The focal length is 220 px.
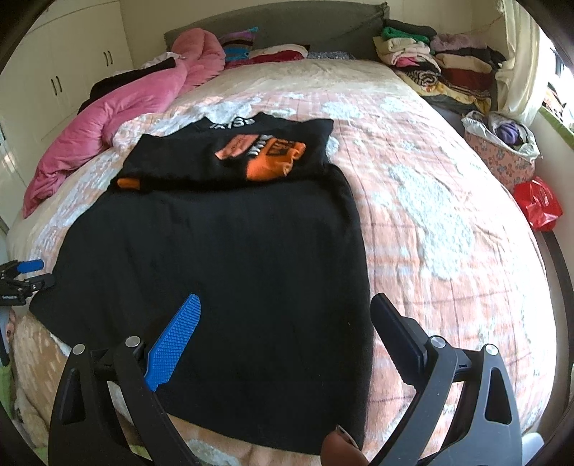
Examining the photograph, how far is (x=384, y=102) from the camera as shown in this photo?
1.579 feet

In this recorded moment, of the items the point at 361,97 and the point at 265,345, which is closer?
the point at 265,345

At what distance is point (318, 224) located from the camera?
7.69 inches

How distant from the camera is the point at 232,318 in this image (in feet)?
0.510

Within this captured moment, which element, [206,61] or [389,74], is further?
[206,61]

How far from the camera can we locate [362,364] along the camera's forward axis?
0.120 meters

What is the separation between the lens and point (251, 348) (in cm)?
14.1

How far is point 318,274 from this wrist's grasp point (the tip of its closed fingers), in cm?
4.7

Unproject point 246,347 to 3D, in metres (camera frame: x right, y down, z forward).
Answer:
(-0.028, 0.080, 0.142)

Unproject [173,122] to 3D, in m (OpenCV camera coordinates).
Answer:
(-0.317, -0.319, 0.505)

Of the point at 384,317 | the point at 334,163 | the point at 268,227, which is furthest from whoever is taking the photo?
the point at 334,163

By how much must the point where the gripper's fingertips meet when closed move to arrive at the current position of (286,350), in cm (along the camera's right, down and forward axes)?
(0.0, 4.3, 0.9)

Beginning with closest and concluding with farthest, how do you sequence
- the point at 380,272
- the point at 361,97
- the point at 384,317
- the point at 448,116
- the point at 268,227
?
the point at 384,317
the point at 380,272
the point at 268,227
the point at 361,97
the point at 448,116

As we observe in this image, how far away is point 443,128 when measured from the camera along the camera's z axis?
1.197 feet

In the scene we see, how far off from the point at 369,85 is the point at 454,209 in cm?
66.9

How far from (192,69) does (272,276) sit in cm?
134.4

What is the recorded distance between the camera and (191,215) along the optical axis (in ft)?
0.750

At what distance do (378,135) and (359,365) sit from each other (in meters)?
0.357

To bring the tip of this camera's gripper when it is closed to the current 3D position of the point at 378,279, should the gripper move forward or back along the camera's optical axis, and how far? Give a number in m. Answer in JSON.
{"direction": "forward", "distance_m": 0.039}

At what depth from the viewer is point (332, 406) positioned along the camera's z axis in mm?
107

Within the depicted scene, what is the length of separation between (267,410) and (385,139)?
39.6 centimetres

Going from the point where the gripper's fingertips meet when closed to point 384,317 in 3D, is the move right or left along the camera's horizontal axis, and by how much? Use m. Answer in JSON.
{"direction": "right", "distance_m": 0.045}

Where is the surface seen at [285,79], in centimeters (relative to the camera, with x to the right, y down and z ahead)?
(-0.1, -63.5, 73.7)

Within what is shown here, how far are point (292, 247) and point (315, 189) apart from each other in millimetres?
77

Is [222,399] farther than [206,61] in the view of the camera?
No

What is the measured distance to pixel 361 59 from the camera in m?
1.252

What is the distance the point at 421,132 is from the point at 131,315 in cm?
53.3
